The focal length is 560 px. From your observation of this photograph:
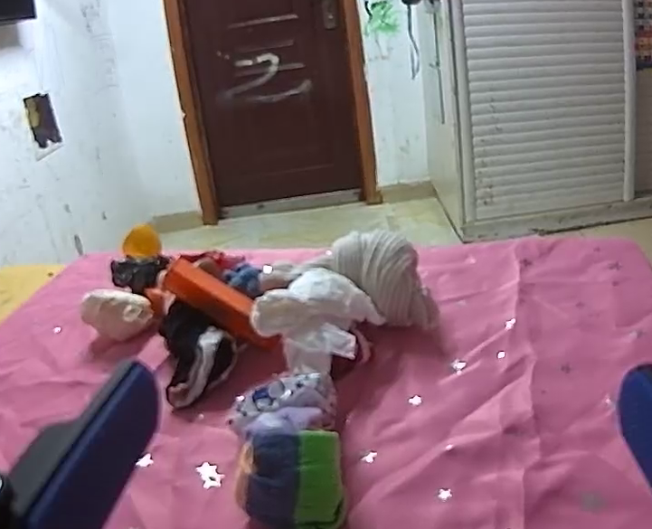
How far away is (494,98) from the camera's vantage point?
6.381 ft

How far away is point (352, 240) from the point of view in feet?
1.283

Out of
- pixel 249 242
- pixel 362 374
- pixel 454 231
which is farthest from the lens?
pixel 249 242

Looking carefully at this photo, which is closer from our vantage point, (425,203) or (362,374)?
(362,374)

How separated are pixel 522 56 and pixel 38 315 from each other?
1898 mm

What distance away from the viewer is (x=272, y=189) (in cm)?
280.3

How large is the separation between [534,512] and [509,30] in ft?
6.435

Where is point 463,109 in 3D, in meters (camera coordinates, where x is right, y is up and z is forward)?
(0.506, 0.573, 1.969)

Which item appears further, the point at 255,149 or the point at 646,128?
the point at 255,149

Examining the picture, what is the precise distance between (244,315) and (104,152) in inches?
87.27

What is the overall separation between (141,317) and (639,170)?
2.278 meters

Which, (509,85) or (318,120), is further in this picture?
(318,120)

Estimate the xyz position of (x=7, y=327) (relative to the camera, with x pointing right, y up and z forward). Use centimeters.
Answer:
(-30.6, -6.5, 47.0)

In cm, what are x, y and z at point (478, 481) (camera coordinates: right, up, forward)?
(7.3, -10.9, 25.5)

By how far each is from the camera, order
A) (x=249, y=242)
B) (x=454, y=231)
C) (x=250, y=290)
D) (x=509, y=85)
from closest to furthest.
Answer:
(x=250, y=290), (x=509, y=85), (x=454, y=231), (x=249, y=242)

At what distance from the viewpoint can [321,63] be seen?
2.527m

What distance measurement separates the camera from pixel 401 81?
2.522 meters

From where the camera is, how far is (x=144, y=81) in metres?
2.512

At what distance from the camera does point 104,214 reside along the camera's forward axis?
89.45 inches

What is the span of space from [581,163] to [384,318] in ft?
6.538

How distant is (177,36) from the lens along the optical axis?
7.926ft

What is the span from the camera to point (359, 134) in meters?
2.624

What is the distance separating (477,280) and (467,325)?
65 mm
